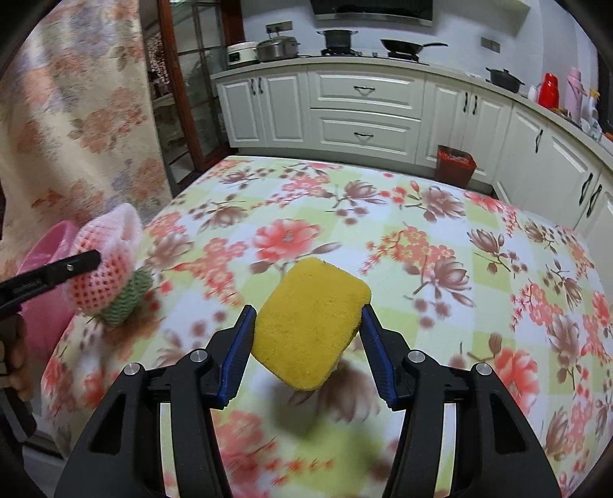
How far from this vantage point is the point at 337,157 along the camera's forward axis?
5.257 ft

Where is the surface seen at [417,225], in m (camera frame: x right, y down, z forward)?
(0.135, -0.035, 0.271)

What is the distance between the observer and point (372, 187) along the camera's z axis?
33.2cm

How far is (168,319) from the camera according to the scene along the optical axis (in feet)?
0.683

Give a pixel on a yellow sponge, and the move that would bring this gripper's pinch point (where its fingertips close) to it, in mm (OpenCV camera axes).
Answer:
[310, 322], offset (0, -3, -18)

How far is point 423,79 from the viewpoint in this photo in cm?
97.0

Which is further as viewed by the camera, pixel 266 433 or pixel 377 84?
pixel 377 84

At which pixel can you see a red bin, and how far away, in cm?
[456, 163], 108.6 cm

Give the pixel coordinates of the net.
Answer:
(104, 264)

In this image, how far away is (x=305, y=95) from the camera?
4.314 feet

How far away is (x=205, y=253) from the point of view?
0.883 ft

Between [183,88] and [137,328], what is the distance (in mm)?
1860

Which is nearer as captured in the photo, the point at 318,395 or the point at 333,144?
the point at 318,395

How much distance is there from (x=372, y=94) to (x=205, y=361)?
1.556 m

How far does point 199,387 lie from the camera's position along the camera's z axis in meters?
0.061

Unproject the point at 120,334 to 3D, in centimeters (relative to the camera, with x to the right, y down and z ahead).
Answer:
(-21.3, 9.2, 19.5)

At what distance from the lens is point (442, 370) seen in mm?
65

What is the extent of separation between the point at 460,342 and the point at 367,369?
0.089 m

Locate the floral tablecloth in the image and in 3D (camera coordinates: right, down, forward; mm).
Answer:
(422,238), at (135, -18, 256)

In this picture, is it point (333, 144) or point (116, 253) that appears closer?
point (116, 253)

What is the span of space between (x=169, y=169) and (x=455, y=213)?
74.6 centimetres
